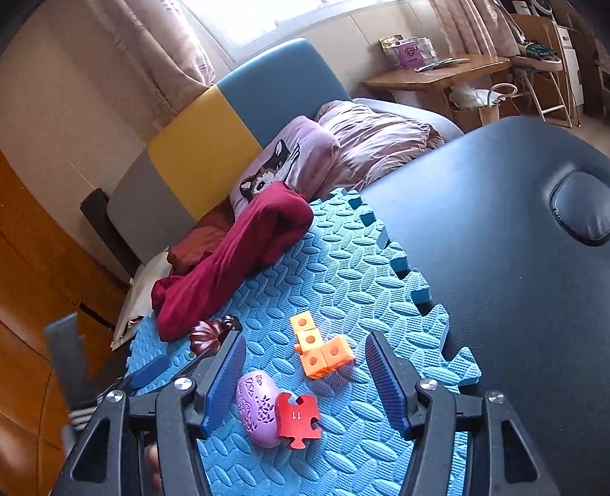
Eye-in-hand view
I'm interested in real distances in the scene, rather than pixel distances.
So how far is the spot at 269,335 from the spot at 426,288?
16.6cm
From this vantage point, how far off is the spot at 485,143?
29.4cm
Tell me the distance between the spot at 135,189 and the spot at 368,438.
108.4cm
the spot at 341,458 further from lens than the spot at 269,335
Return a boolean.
False
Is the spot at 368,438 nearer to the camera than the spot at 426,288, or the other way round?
The spot at 368,438
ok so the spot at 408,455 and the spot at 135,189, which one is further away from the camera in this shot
The spot at 135,189
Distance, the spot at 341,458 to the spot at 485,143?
45.1cm
